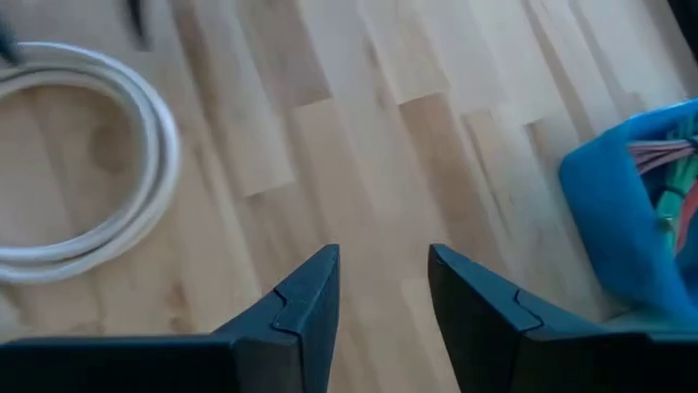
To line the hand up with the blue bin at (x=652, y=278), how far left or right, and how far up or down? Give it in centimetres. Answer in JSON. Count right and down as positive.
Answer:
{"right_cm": 17.1, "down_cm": 6.6}
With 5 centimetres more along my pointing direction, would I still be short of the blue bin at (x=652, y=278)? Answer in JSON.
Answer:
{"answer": true}
